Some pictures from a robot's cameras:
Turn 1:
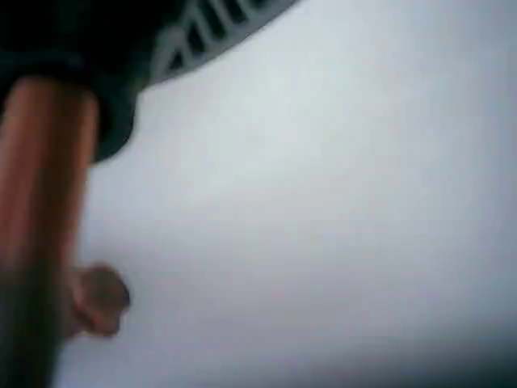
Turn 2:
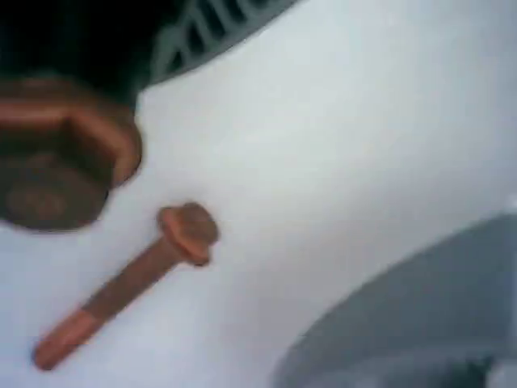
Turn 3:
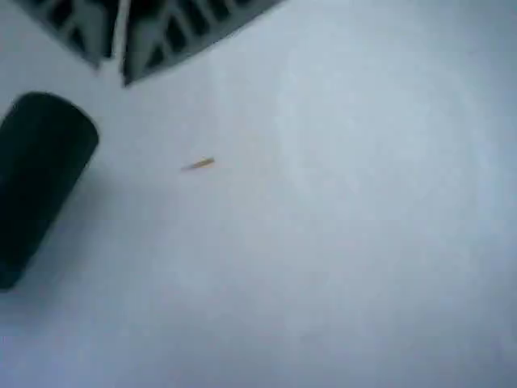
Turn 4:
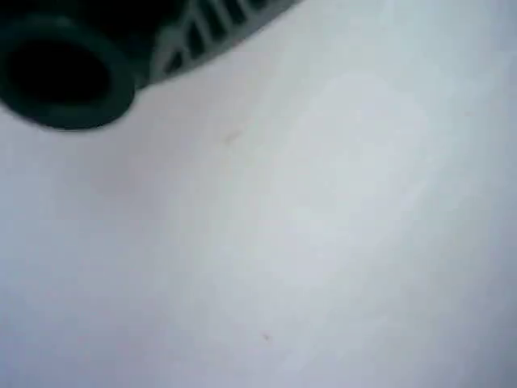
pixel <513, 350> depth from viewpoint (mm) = 216
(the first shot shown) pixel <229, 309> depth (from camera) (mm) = 205
